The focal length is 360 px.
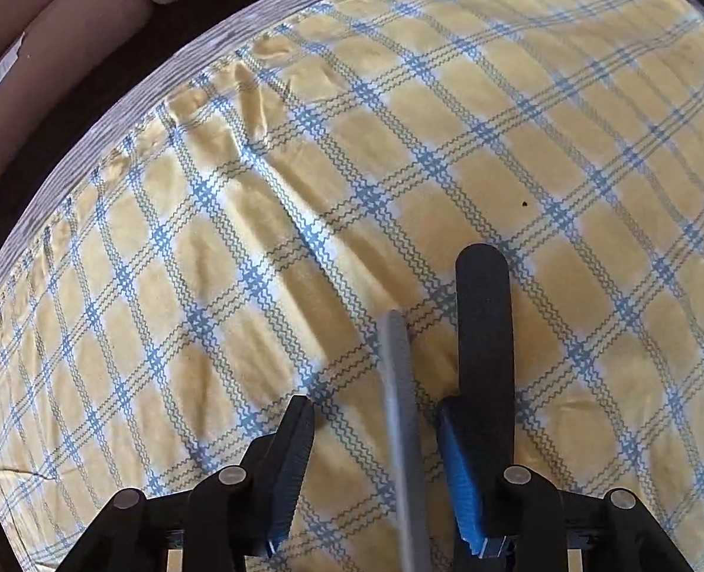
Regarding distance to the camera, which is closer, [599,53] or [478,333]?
[478,333]

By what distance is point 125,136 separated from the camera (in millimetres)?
179

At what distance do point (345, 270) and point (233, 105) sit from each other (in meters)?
0.103

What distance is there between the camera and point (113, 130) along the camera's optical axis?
187 mm

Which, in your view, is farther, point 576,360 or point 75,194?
point 75,194

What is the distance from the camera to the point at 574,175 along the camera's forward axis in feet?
0.415

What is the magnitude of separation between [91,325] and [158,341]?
5.2cm

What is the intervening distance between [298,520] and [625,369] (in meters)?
0.135

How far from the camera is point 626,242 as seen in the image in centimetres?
11.7

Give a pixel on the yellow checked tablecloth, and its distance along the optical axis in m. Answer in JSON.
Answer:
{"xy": [318, 171], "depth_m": 0.140}

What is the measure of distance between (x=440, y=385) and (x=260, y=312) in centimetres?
6.9

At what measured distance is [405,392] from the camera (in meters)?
0.112

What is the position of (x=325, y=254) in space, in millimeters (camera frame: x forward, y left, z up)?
(132, 10, 11)

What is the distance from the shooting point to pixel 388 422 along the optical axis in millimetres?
113

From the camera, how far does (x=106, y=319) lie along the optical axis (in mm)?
149

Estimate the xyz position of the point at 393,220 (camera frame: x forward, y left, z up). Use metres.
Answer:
(0.133, -0.015, 0.024)

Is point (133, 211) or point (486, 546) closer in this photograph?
point (486, 546)

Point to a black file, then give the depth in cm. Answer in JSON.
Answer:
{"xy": [484, 336], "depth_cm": 11.5}

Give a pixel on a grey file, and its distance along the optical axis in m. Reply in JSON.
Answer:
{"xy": [404, 467], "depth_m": 0.107}

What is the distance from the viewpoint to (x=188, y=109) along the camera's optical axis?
0.542 feet
